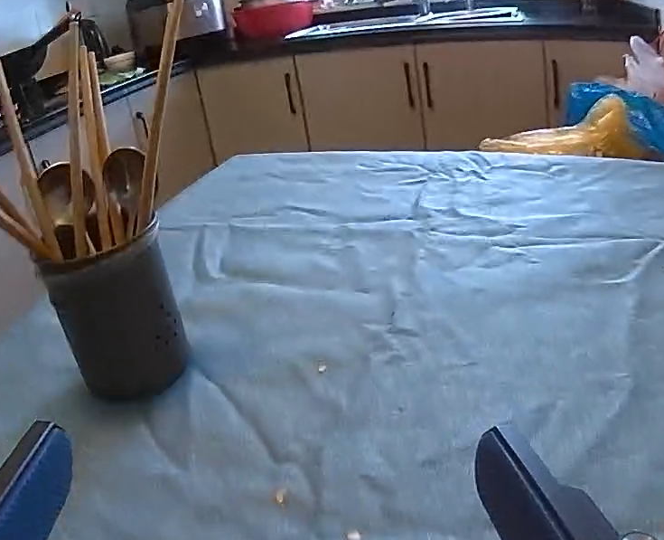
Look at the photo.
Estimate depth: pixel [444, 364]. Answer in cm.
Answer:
Around 32.5 centimeters.
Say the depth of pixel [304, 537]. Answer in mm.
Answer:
Maybe 228 millimeters.
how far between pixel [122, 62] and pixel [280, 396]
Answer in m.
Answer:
Close to 1.726 meters.
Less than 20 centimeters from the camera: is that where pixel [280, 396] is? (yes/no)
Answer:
no
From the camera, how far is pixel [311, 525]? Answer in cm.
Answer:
I'd say 23.3 centimeters.
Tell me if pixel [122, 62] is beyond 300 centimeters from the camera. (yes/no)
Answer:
no
